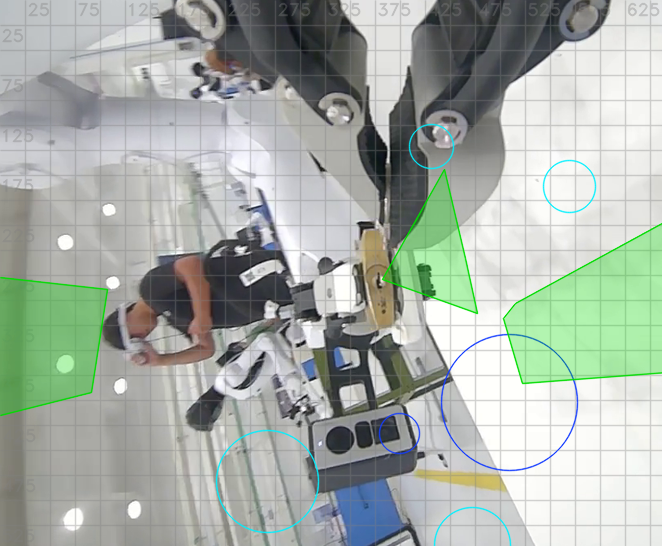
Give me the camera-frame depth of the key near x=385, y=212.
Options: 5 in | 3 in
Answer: 5 in
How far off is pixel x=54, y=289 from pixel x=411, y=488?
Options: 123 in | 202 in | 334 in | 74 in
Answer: 202 in
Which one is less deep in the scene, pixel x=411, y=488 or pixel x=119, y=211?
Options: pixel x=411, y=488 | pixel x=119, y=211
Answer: pixel x=411, y=488
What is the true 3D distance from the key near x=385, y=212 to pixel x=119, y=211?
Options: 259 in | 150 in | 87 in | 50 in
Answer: 259 in
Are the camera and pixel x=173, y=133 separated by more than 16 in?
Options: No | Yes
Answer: Yes
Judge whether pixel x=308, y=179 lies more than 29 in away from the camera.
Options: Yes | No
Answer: No
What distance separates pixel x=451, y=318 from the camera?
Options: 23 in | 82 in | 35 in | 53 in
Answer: 23 in
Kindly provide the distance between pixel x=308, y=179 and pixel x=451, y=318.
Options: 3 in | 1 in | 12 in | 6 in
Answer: 12 in
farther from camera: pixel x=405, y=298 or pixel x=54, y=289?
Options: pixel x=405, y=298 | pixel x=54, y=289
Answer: pixel x=54, y=289
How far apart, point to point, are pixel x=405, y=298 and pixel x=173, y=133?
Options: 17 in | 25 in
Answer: 17 in
